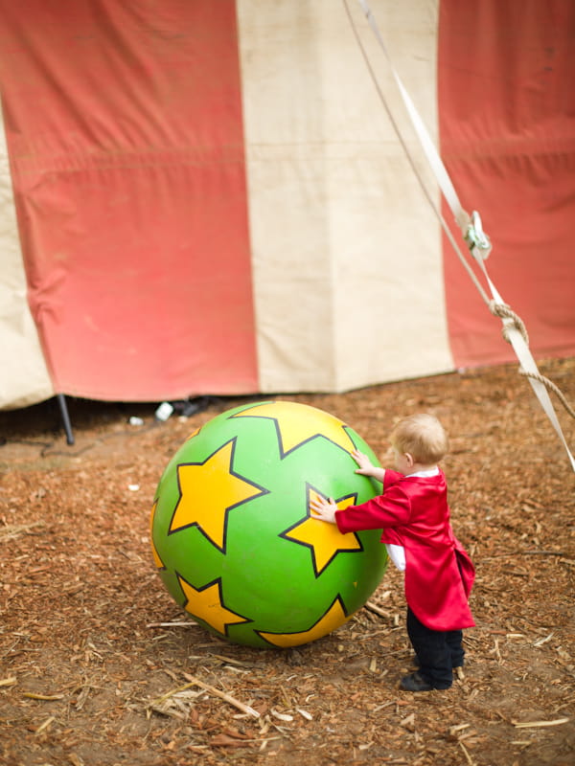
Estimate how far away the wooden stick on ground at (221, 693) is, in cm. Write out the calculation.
Edge pixels: (182, 674), (260, 717)
Real size: about 32.8 cm
Size in pixels = sqrt((260 - 182)^2 + (717 - 674)^2) = 89 px
Focal length: about 800 px
Distance = focal length * real size / size in pixels = 800 * 32.8 / 89 = 294.8 cm
